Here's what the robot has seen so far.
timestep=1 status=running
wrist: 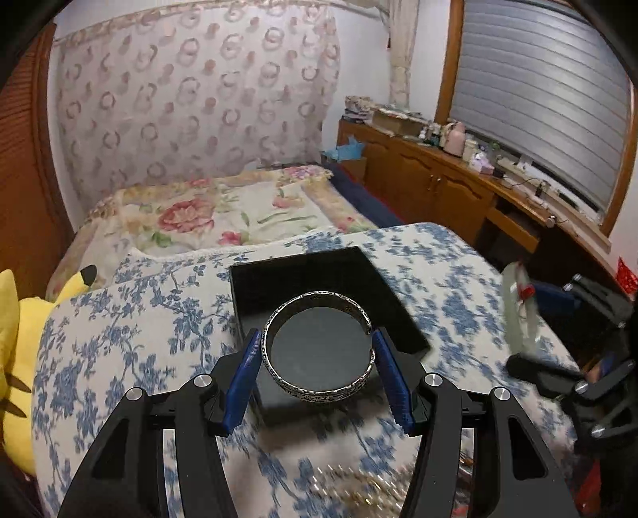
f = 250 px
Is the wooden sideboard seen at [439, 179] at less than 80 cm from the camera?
No.
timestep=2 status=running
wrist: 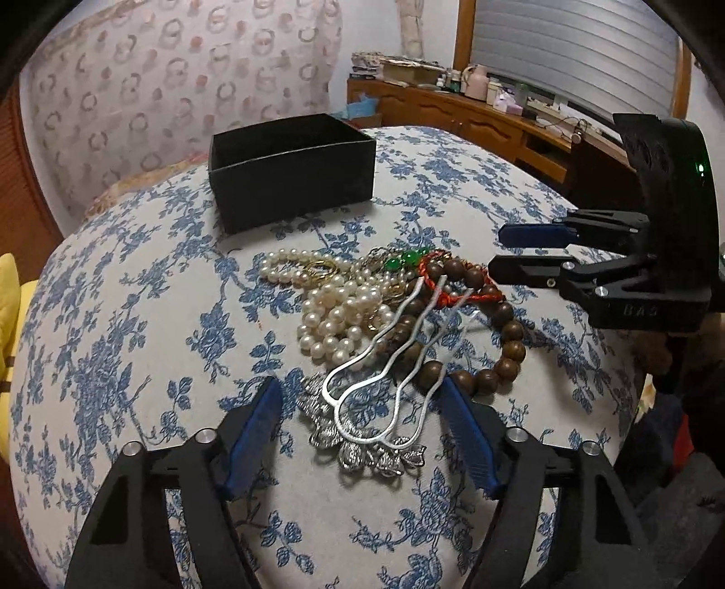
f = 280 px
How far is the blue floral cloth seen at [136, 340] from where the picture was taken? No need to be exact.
13 cm.
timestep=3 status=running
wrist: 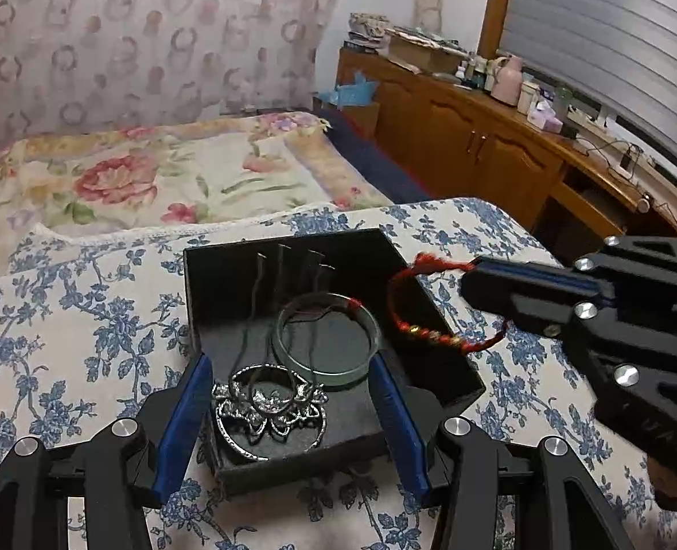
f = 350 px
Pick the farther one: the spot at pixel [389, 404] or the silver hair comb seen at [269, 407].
The silver hair comb seen at [269, 407].
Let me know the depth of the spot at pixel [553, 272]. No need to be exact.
11 cm.
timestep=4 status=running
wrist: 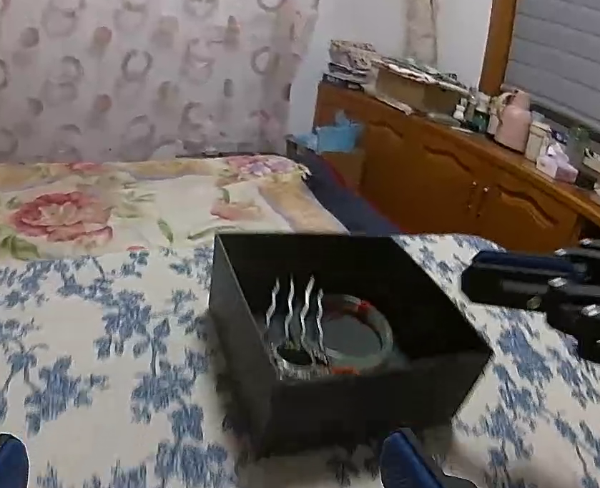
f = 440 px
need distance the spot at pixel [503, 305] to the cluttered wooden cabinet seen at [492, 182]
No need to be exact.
145 cm.
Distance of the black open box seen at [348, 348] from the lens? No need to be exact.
28 cm.
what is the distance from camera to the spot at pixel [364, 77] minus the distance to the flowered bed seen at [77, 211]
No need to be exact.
110 cm.
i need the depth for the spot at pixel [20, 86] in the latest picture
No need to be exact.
156 cm.
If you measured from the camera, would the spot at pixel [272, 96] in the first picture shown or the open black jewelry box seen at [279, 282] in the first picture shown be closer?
The open black jewelry box seen at [279, 282] in the first picture shown.
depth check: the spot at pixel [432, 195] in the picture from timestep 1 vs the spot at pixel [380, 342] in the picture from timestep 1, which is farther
The spot at pixel [432, 195] in the picture from timestep 1.
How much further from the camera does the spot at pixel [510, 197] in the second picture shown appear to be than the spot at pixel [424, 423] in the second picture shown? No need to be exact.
15 cm.
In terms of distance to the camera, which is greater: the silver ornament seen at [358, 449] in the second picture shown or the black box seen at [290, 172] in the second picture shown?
The black box.
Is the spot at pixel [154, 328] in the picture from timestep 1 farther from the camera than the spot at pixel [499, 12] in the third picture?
No.
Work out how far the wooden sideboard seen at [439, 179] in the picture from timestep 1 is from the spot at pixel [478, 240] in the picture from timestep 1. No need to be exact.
43 cm.
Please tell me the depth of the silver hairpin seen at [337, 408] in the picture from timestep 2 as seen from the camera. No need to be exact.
11 cm.
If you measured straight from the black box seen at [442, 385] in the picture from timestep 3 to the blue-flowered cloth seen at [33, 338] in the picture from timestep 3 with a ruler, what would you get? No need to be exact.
27 cm.
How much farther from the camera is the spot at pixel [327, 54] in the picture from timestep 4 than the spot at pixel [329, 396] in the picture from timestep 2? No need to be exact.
215 cm.
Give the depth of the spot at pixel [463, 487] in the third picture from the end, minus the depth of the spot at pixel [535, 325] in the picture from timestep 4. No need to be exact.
-27 cm.
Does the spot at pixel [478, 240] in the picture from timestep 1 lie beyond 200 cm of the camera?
No.
